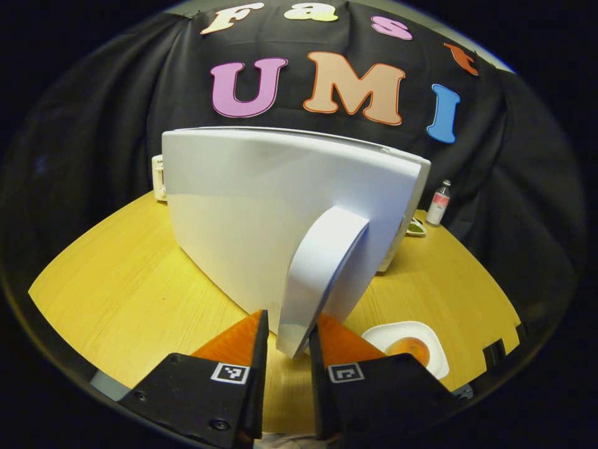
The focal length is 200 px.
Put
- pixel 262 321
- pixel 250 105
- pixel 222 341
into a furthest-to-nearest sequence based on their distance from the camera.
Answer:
pixel 250 105
pixel 262 321
pixel 222 341

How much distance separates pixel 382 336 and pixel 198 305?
263mm

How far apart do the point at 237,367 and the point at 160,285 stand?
27.1 cm

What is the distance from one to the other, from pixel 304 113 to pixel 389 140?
31.0 centimetres

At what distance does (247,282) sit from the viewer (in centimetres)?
18.5

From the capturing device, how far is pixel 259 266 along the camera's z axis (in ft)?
0.521

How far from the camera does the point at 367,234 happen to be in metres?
0.093

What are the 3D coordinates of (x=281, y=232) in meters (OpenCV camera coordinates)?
(-0.011, 0.006, 0.128)

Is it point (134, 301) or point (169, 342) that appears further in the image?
point (134, 301)

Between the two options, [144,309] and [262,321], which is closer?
[262,321]

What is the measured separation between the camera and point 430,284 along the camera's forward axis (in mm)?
332

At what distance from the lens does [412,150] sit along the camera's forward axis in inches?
23.54

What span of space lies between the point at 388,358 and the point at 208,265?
9.47 inches

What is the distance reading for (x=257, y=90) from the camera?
545mm

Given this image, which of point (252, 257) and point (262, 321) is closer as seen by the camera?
point (262, 321)

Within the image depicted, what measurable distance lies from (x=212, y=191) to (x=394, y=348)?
0.966 ft

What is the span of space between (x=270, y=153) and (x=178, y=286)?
275 mm

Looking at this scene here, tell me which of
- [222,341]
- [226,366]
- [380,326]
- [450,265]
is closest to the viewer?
[226,366]

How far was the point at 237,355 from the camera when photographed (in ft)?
0.251

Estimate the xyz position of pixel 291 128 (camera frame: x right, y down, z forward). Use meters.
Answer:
(-0.021, -0.374, 0.613)

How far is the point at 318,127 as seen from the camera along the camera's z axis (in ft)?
1.961

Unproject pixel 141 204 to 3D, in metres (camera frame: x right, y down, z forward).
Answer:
(-0.492, -0.074, 0.479)

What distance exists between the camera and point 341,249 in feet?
0.268
